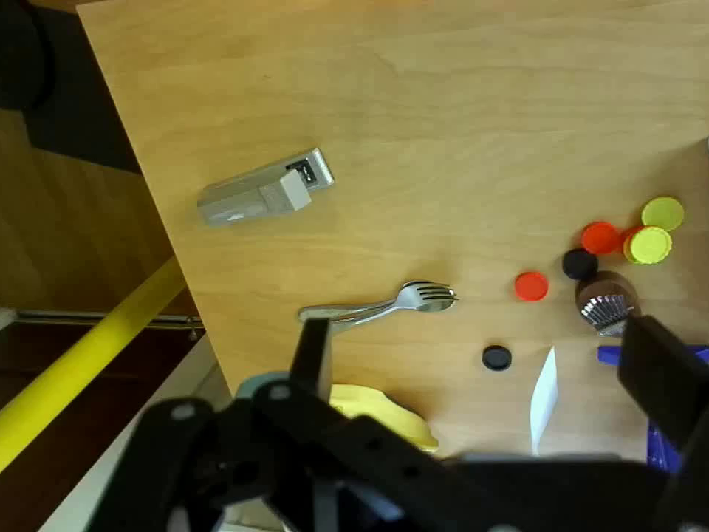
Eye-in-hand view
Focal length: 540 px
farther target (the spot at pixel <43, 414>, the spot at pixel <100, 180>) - The spot at pixel <100, 180>
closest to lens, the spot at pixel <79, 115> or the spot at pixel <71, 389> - The spot at pixel <71, 389>
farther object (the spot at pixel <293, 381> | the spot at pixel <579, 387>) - The spot at pixel <579, 387>
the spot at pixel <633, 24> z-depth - 389 mm
